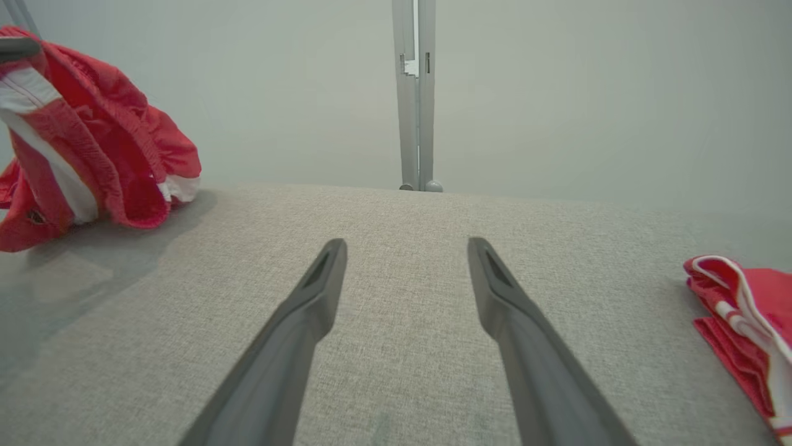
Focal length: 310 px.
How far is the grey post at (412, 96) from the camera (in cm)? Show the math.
True span ≈ 7.5 cm
Opposite edges: (397, 97), (434, 95)
Apparent span = sqrt((434 - 397)^2 + (97 - 95)^2) = 37 px
Distance = focal length * true span / apparent span = 310 * 7.5 / 37 = 62.8 cm
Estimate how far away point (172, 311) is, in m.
0.222
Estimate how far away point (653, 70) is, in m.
0.496
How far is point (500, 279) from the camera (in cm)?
8.8
